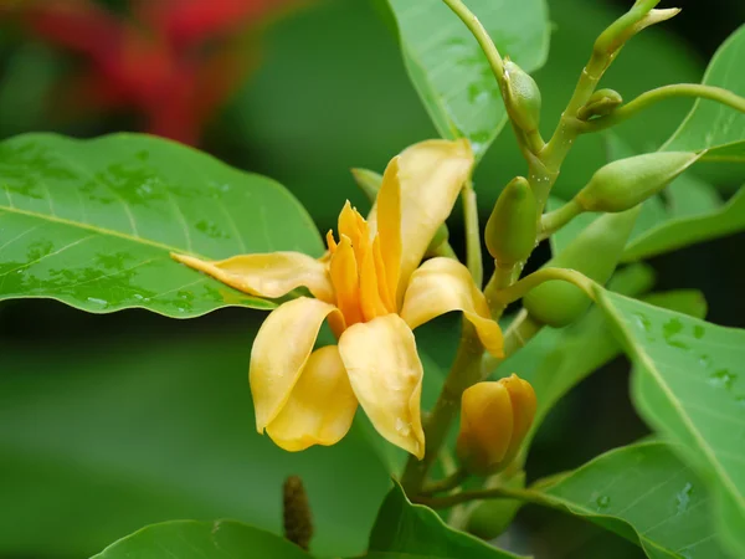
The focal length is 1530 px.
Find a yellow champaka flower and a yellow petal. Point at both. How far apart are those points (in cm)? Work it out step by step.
Yellow champaka flower: pixel (360, 309), depth: about 30.4 cm
Yellow petal: pixel (267, 273), depth: about 31.6 cm
Offset across the image: about 2.1 cm
Depth offset = 31.6 - 30.4 = 1.2 cm
Distance = sqrt(offset across the image^2 + depth offset^2) = sqrt(2.1^2 + 1.2^2) = 2.4 cm
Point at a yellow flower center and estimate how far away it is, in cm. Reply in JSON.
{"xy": [359, 271], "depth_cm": 30.0}
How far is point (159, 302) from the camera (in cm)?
30.3
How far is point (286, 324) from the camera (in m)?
0.294
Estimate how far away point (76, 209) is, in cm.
33.0
